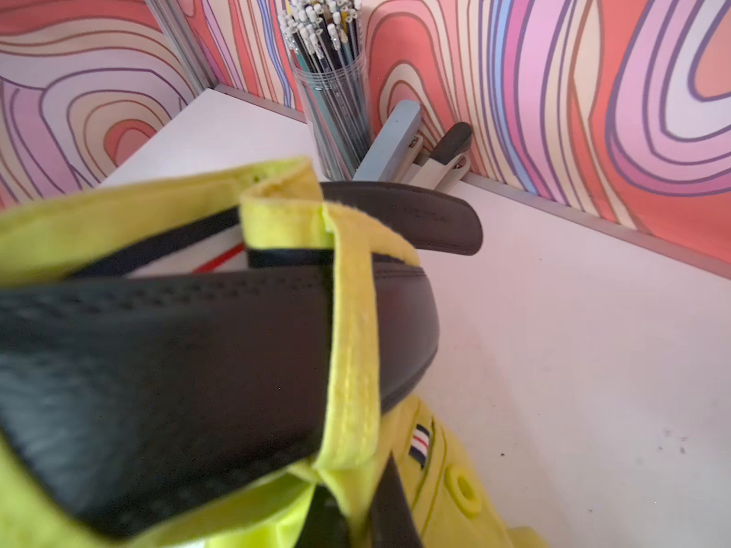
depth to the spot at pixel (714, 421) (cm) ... 28
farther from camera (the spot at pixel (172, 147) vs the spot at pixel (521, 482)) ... spot at pixel (172, 147)
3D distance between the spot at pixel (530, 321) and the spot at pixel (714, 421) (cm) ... 17
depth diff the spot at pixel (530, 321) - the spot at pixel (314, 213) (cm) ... 27
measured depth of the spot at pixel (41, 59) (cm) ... 44
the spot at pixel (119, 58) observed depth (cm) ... 51
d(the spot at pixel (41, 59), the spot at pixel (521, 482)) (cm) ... 78
